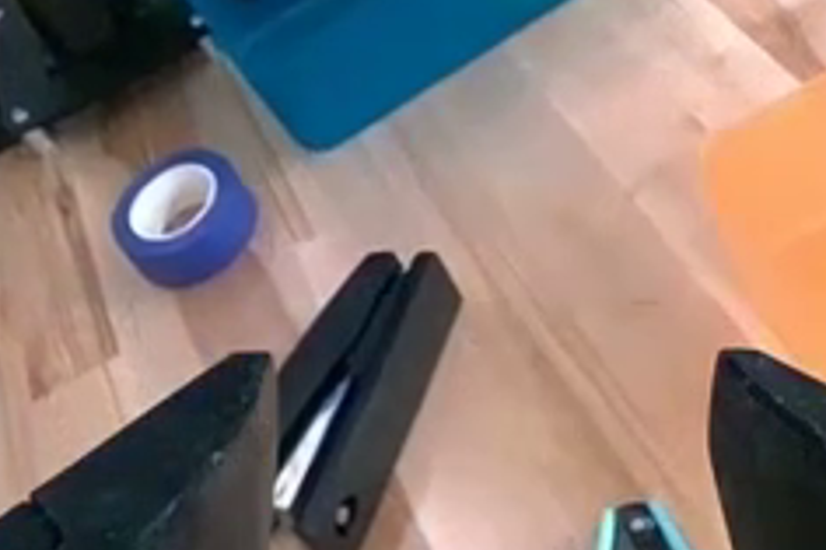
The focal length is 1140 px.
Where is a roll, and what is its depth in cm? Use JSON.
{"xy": [183, 222], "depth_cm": 52.2}
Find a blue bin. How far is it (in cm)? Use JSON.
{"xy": [376, 12], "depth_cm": 50.2}
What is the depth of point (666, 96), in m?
0.50
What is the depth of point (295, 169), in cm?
54.1
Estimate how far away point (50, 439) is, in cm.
48.1
